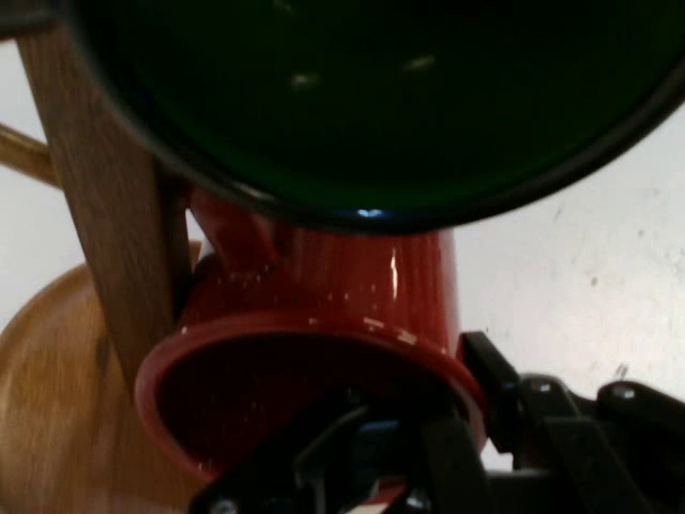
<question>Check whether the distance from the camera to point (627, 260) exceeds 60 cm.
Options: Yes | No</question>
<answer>No</answer>
